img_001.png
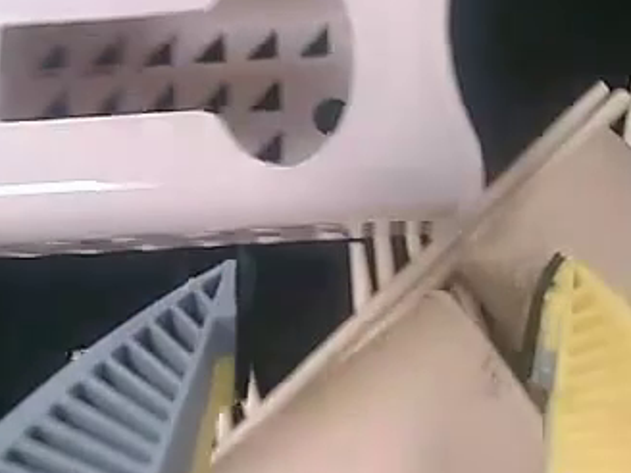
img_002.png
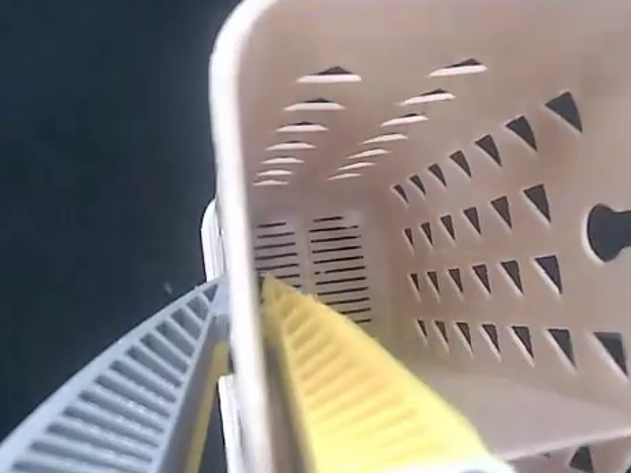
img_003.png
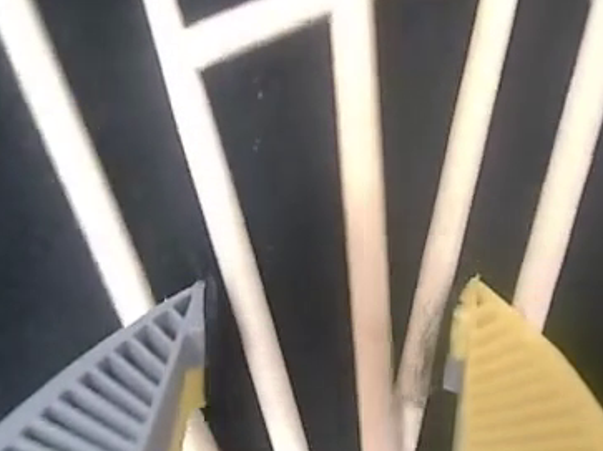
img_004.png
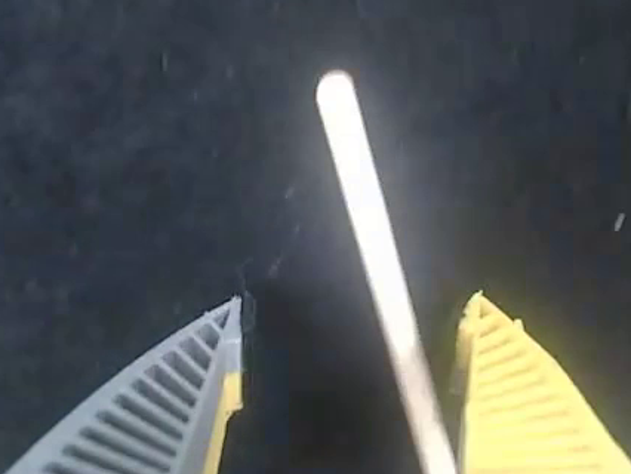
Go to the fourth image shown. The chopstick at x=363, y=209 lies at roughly 118 millimetres from the camera.
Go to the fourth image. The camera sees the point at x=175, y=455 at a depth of 91 millimetres.
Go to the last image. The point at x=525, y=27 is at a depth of 107 millimetres.
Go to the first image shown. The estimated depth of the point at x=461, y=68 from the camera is 255 millimetres.
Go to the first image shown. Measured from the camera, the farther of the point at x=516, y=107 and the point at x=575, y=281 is the point at x=516, y=107.
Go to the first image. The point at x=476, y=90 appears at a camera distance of 254 millimetres.
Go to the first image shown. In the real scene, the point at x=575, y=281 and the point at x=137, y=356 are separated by 63 millimetres, point to point.
